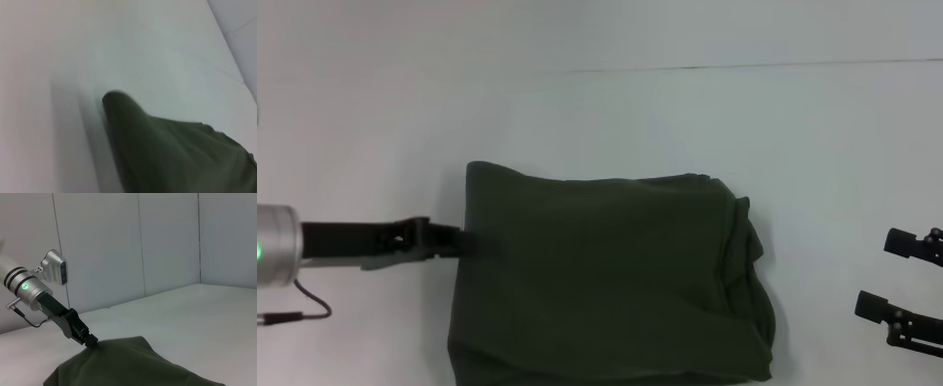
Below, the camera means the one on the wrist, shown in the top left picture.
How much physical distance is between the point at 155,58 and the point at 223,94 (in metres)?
0.27

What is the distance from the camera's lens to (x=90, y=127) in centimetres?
25.0

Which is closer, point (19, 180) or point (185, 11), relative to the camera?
point (19, 180)

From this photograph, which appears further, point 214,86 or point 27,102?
point 214,86

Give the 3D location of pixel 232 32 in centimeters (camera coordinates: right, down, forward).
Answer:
(39.6, -24.2, 91.5)

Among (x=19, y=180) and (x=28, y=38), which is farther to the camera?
(x=28, y=38)

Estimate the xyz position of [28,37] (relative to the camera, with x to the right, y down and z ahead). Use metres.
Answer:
(-0.098, -0.061, 0.248)

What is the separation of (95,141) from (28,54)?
0.11m

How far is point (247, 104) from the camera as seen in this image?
28.72 inches

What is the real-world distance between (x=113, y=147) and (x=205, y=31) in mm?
627

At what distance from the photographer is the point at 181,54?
532mm

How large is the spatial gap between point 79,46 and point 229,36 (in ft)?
2.56

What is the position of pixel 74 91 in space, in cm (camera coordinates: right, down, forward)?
(-5.4, -0.7, 25.7)

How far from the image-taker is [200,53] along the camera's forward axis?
0.63m

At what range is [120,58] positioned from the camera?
1.154ft

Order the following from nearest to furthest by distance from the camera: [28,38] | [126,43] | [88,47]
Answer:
[28,38] < [88,47] < [126,43]

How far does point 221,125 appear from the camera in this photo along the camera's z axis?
1.672 feet

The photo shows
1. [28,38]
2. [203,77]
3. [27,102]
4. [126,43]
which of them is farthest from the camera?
[203,77]

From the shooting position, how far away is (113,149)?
25.9 centimetres

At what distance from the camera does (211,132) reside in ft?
1.43

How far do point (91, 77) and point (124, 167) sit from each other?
110 mm

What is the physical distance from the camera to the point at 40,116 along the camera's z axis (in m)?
0.21

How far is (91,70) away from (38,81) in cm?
7.8
